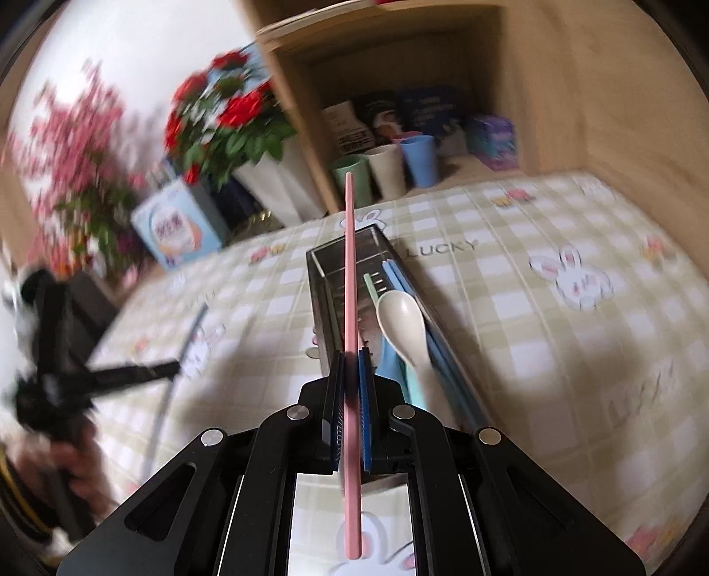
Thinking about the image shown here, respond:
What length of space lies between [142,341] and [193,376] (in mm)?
247

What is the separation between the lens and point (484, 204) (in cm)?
37.1

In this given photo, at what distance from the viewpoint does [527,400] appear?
15.6cm

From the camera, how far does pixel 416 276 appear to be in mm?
298

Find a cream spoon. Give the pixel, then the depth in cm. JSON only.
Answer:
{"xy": [401, 319], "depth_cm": 22.3}

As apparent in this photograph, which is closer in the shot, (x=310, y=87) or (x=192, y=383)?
(x=192, y=383)

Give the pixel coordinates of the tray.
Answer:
(319, 266)

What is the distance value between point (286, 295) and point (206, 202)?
0.489 meters

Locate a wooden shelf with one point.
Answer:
(554, 89)

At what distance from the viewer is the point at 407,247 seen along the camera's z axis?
13.72 inches

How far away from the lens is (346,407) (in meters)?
0.102

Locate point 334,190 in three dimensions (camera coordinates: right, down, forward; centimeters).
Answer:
(-2.8, -19.5, 49.0)

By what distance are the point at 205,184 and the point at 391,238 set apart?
1.941 feet

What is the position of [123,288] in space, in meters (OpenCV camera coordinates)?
(-1.046, -0.028, 0.948)

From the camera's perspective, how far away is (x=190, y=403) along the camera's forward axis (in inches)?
10.40

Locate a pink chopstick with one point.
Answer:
[349,266]

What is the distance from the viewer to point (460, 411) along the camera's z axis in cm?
15.3

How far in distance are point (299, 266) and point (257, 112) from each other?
0.255 meters

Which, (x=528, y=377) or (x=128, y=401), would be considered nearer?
(x=528, y=377)

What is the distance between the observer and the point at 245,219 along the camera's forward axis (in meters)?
0.775

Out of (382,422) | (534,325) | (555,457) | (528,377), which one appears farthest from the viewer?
(534,325)
